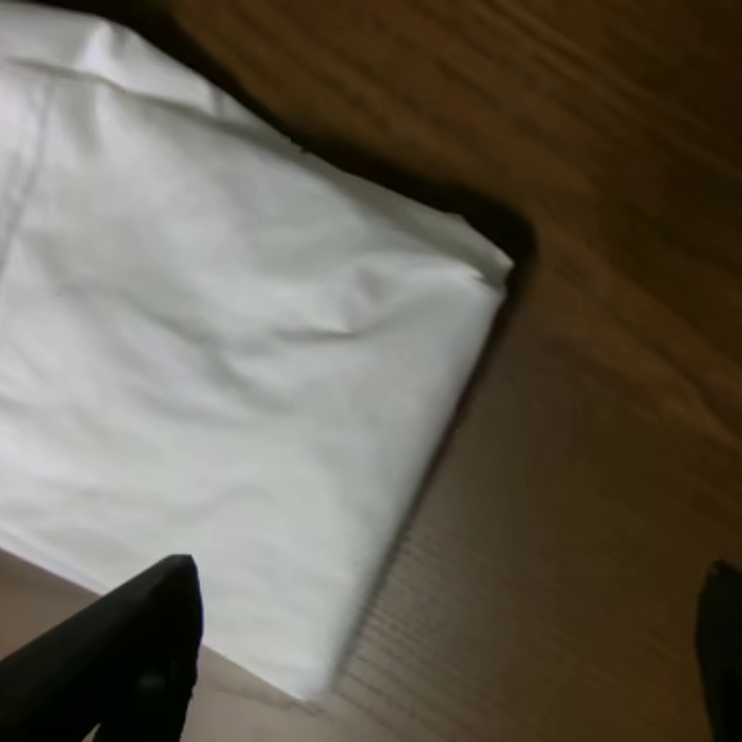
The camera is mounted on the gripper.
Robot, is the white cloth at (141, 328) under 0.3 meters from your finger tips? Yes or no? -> Yes
